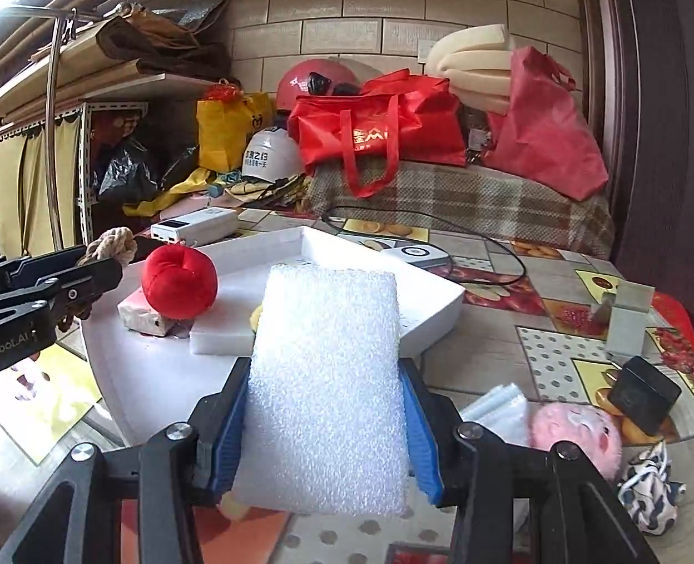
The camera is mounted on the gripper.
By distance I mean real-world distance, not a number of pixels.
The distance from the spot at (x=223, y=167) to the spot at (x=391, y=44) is 26 in.
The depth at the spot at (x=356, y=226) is 24 in.
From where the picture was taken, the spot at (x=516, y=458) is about 3 in away.
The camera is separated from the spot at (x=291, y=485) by 3 in.
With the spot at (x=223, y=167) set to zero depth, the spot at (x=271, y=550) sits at -31 in.
